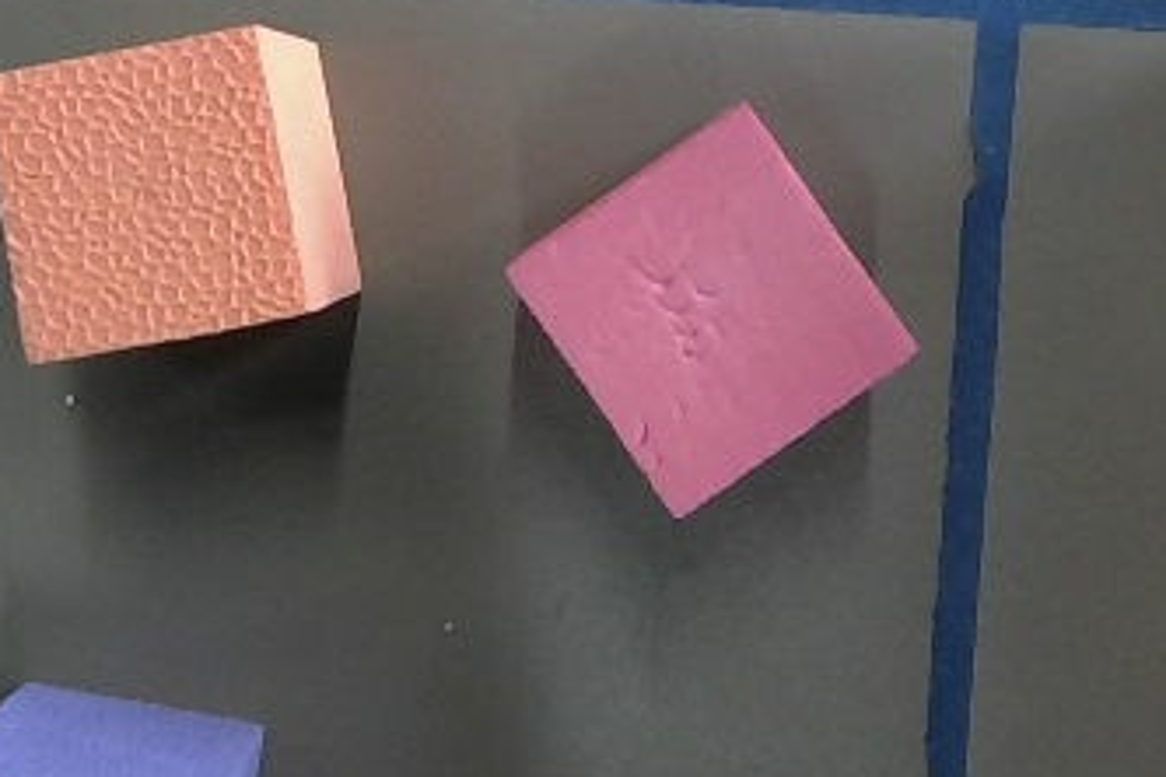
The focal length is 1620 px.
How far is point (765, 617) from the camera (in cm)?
38.3
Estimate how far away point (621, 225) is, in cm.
32.5
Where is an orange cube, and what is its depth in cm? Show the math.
Pixel: (166, 173)
Edge pixels: (143, 45), (196, 334)
Size in the image = √((196 - 143)² + (334 - 45)²) = 294 px
Real size ≈ 6.0 cm
Distance from the camera = focal length · real size / size in the image = 1620 · 6.0 / 294 = 33.1 cm
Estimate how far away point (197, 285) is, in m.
0.329
